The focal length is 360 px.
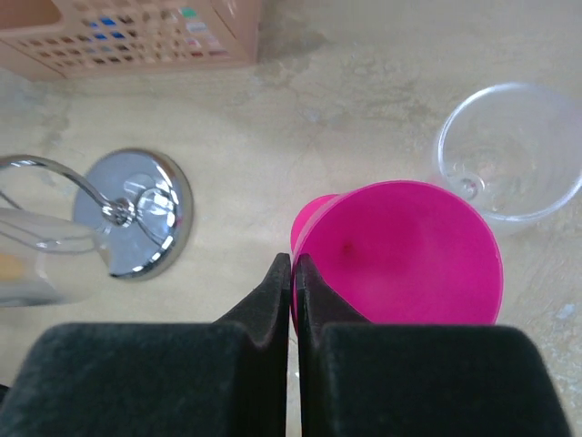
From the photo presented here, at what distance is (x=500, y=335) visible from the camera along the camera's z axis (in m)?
0.034

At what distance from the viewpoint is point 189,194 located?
0.380 meters

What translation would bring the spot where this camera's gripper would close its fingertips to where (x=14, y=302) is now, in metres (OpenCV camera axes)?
(-0.178, 0.034, 0.074)

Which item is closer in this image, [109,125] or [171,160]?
[171,160]

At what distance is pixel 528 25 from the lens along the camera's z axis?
0.312 m

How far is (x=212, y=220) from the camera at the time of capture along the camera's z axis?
0.376 m

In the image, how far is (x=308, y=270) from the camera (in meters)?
0.120

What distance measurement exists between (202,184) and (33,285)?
190mm

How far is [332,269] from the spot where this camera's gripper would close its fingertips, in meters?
0.031

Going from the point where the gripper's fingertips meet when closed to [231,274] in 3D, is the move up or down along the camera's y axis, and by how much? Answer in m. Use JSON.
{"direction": "down", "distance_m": 0.036}

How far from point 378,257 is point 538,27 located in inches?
11.31

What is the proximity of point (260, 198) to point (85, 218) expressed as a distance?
20.0 cm

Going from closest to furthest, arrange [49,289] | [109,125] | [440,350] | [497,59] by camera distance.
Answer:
[440,350] < [49,289] < [497,59] < [109,125]

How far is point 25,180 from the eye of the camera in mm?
449

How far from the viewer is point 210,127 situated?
38.5 centimetres

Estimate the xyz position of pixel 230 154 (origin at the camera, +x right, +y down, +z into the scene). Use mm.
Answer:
(-70, -73, 377)

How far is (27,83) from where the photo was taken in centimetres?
46.1

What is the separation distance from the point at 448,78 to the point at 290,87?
0.152m

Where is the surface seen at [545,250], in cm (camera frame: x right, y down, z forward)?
(20.7, 2.3, 29.4)

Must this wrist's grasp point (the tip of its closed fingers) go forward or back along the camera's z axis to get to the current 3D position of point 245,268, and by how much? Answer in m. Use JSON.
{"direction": "forward", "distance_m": 0.213}

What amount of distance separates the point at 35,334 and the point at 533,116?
532 millimetres

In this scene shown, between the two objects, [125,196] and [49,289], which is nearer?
[49,289]

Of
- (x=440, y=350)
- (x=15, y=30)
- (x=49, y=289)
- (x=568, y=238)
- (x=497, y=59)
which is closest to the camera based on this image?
(x=440, y=350)

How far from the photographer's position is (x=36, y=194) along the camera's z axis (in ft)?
1.451

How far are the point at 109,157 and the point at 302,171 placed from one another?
8.46 inches

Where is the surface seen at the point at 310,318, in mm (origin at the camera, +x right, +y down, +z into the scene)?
(3, 22, 81)
